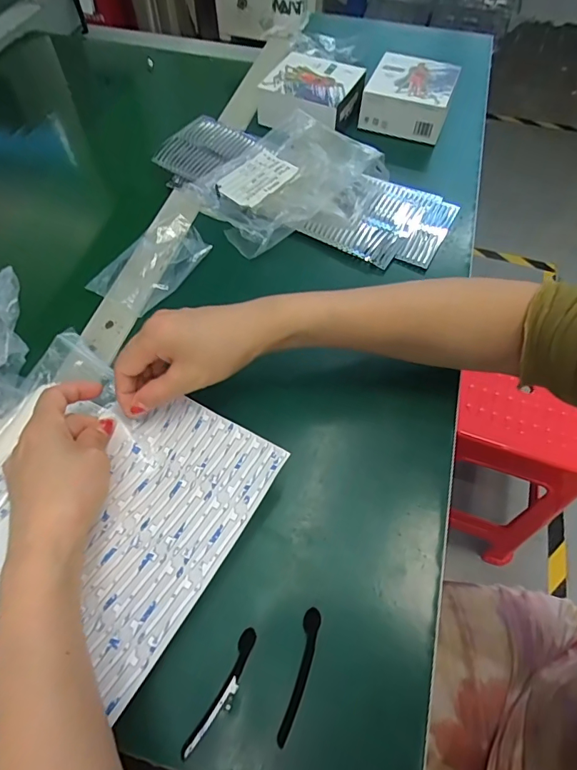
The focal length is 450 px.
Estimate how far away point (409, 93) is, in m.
0.56
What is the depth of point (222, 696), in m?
0.28
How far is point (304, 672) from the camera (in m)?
0.28
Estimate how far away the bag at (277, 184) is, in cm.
49.7
